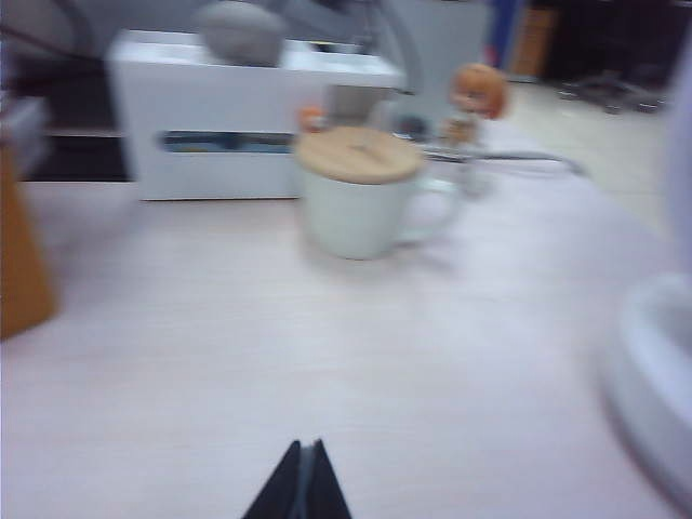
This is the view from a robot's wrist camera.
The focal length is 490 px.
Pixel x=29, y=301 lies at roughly 292 mm from the camera.
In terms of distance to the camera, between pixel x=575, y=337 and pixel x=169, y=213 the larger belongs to pixel x=169, y=213.
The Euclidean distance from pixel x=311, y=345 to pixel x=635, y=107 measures 3981 mm.
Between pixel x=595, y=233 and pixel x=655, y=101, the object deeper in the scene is pixel x=655, y=101.
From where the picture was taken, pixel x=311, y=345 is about 311 mm away.
